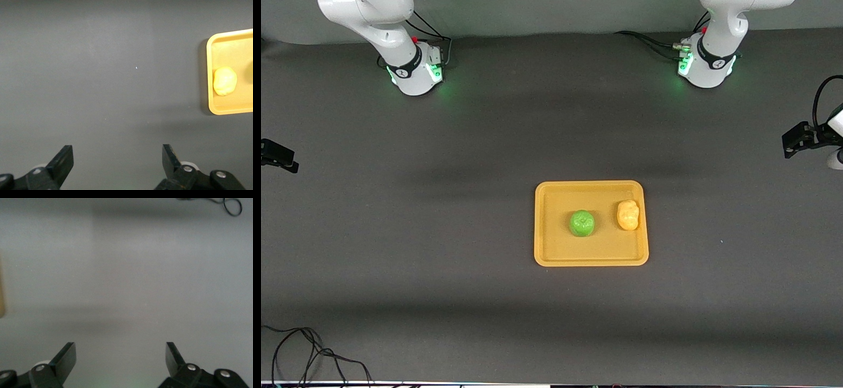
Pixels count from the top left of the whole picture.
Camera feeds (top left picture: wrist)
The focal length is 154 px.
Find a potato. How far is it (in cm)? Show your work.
Pixel: (225, 81)
Edges: (225, 66), (225, 95)
Apparent size = 95 − 66 = 29 px
Actual size ≈ 9.1 cm
Distance = focal length × actual size ÷ apparent size = 154 × 9.1 ÷ 29 = 48.3 cm
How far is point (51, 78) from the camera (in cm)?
56.0
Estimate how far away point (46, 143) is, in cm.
60.6
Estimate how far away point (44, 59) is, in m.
0.549
